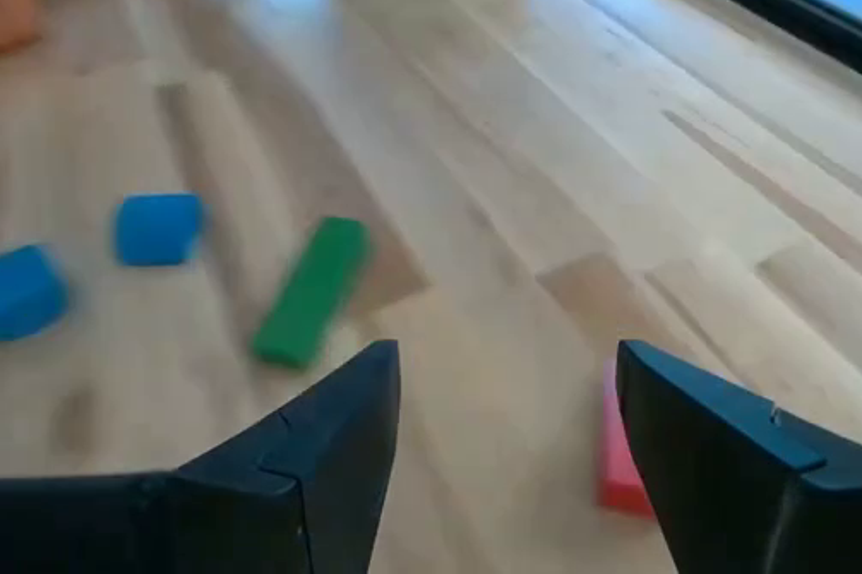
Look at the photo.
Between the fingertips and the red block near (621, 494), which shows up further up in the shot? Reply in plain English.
The fingertips are further up in the shot.

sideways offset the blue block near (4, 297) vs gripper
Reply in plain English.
About 200 millimeters left, I think.

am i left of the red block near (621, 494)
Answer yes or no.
yes

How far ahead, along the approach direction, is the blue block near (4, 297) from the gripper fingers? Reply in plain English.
113 millimeters in the pointing direction.

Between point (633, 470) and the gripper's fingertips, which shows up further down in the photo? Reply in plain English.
In the photo, point (633, 470) appears further down.

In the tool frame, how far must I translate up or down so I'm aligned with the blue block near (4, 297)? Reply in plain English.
Move 36 millimeters down.

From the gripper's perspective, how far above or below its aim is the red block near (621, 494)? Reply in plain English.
You need 80 millimeters down.

